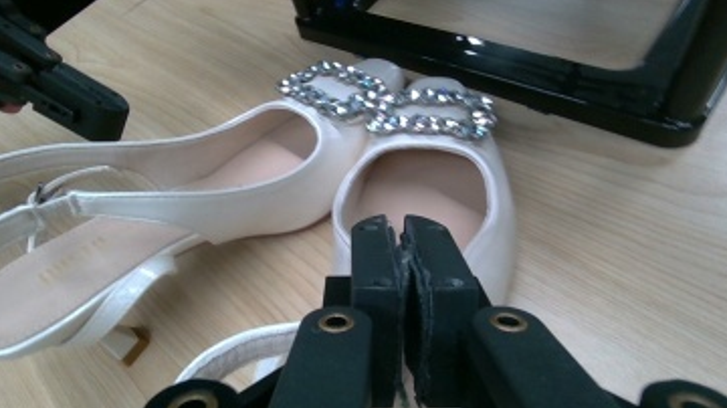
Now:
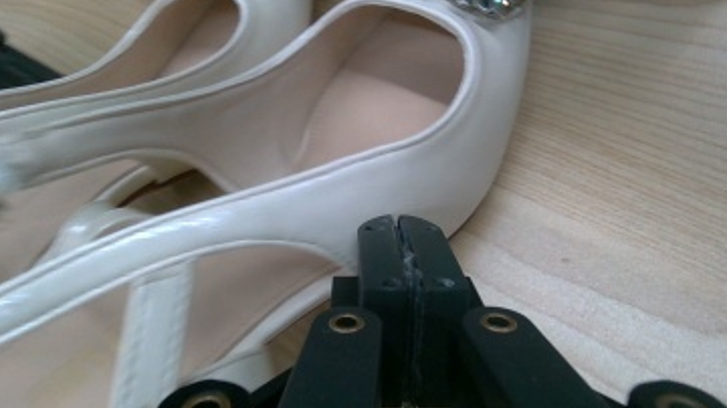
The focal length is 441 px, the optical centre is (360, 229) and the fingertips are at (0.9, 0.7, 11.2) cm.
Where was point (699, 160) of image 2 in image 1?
[647, 281]
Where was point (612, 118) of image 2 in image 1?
[588, 242]
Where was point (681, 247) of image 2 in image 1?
[635, 344]
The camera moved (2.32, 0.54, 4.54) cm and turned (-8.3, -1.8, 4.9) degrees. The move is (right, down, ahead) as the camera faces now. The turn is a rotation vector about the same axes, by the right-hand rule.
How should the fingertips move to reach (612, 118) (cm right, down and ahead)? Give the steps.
In image 1: (588, 242)
Lens distortion: small
Corrected for the turn = (588, 242) rotated by (8.3, 1.8, -4.9) degrees = (606, 157)
Parallax in y = 157 - 118 = 39 px
Pixels from centre = 157 - 229 = -72 px
Depth = (focal length * move down - pixels from centre * move ahead) / parallax = (441 * 0.54 - (-72) * 4.54) / 39 = (238.14 - (-326.88)) / 39 = 565.02 / 39 = 14.5 cm
Right of the camera = (x - centre x) * depth / focal length = (612 - 360) * 14.5 / 441 = 8.3 cm
Down from the camera = (y - centre y) * depth / focal length = (118 - 229) * 14.5 / 441 = -3.6 cm
From the fingertips = (right, down, depth) - fingertips = (8.3, -3.6, 14.5) - (0.9, 0.7, 11.2) = (7.4, -4.3, 3.3) cm
Between the fingers? no
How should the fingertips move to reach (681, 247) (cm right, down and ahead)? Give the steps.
In image 1: (635, 344)
Lens distortion: small
Corrected for the turn = (635, 344) rotated by (8.3, 1.8, -4.9) degrees = (654, 255)
Parallax in x = 654 - 681 = -27 px
Pixels from centre = 654 - 360 = 294 px
Depth = (focal length * move right - pixels from centre * move ahead) / parallax = (441 * 2.32 - 294 * 4.54) / (-27) = (1023.12 - 1334.76) / (-27) = -311.64 / (-27) = 11.5 cm
Right of the camera = (x - centre x) * depth / focal length = (681 - 360) * 11.5 / 441 = 8.4 cm
Down from the camera = (y - centre y) * depth / focal length = (247 - 229) * 11.5 / 441 = 0.5 cm
From the fingertips = (right, down, depth) - fingertips = (8.4, 0.5, 11.5) - (0.9, 0.7, 11.2) = (7.5, -0.2, 0.3) cm
Between the fingers? no
